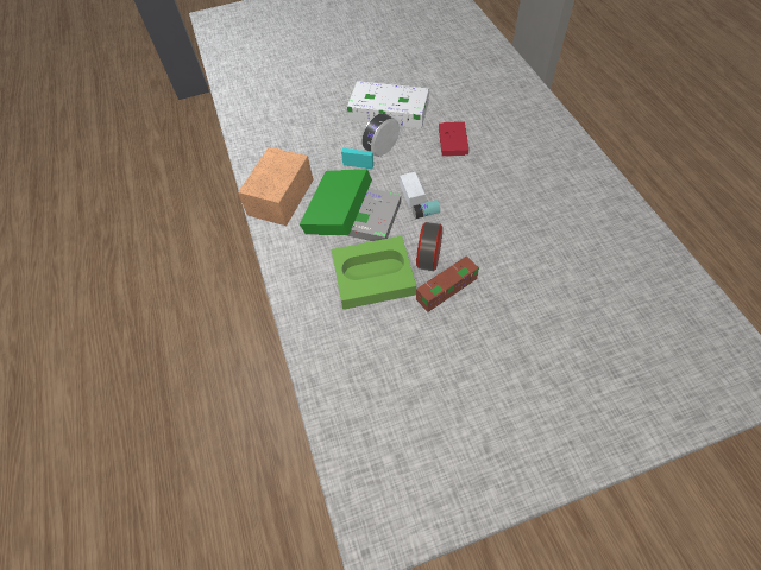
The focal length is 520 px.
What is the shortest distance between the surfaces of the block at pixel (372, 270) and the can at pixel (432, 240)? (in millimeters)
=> 10
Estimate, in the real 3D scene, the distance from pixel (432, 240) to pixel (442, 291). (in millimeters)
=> 89
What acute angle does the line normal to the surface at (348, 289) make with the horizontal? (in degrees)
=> 90
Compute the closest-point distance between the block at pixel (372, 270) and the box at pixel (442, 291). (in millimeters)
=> 8
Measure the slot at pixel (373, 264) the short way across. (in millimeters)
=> 52
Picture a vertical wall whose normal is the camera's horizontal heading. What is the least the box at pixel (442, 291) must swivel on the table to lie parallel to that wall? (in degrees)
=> 36
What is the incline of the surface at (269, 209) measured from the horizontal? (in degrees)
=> 90
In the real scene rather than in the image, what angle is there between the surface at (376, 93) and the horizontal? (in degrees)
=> 0
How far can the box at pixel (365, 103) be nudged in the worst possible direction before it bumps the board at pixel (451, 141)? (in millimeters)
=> 36
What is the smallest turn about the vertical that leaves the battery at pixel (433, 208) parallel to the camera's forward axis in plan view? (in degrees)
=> 77
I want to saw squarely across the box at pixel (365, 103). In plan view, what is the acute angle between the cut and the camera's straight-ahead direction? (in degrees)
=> 13
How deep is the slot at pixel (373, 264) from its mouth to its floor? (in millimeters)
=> 28
